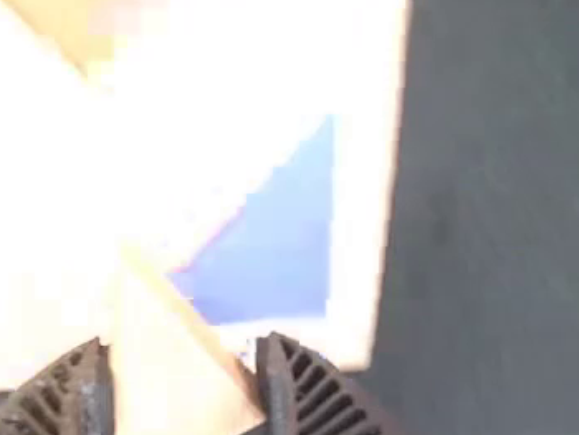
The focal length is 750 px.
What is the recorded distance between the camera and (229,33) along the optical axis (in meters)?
0.160

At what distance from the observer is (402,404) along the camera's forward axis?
0.684 feet

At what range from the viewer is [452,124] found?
186 millimetres

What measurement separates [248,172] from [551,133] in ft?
0.257

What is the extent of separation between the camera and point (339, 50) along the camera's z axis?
169 mm

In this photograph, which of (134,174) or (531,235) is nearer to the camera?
(134,174)

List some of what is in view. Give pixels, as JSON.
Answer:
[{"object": "pale triangle", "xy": [171, 389]}]

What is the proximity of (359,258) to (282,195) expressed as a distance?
0.027 m

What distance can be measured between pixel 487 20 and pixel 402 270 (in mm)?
62

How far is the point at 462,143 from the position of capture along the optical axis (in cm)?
18.9

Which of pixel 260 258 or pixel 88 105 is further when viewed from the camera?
pixel 260 258

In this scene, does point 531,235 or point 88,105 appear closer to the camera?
point 88,105

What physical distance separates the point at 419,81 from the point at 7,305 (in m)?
0.107

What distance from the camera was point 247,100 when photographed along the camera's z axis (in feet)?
0.542

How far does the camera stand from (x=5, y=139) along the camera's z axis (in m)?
0.152

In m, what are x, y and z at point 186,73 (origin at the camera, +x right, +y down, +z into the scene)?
(-0.022, -0.030, 0.159)

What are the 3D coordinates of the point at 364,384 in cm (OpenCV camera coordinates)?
(2.0, 4.5, 20.2)

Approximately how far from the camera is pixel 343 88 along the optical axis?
0.562 feet
